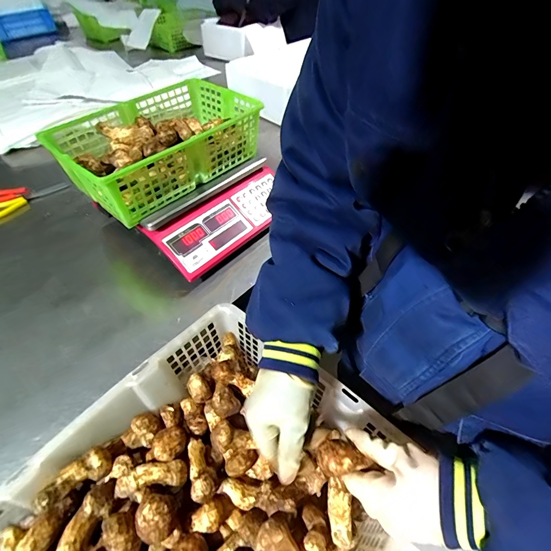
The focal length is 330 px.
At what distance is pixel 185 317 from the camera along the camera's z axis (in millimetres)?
547

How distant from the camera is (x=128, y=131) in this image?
59.0cm

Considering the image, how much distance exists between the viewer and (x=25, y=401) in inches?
17.58

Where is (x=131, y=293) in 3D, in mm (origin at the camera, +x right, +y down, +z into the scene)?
(-253, 31, 575)

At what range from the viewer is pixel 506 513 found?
23.0 centimetres

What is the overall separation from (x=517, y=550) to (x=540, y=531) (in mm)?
20

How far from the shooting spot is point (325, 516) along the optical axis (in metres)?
0.392

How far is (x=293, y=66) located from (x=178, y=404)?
4.187 ft

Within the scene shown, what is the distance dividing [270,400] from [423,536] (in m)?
0.176

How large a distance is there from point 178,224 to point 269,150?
522 mm

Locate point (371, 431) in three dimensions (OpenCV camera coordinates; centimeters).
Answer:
(12.3, 19.9, 41.7)

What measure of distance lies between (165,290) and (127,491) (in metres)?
0.301

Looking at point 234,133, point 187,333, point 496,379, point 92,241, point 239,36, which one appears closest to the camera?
point 496,379

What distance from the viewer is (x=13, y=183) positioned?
86.1 cm

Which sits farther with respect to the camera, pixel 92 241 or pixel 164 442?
pixel 92 241

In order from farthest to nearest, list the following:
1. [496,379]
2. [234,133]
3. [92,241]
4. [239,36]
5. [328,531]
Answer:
[239,36] → [92,241] → [234,133] → [328,531] → [496,379]

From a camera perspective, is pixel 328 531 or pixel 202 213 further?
pixel 202 213

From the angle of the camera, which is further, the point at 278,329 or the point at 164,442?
the point at 164,442

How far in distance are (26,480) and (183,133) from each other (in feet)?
1.761

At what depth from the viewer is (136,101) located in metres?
0.615

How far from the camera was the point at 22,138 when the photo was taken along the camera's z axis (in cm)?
82.7

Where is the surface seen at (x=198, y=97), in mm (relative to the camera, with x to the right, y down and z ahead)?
(-165, -379, 693)

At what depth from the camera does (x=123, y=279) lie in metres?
0.593
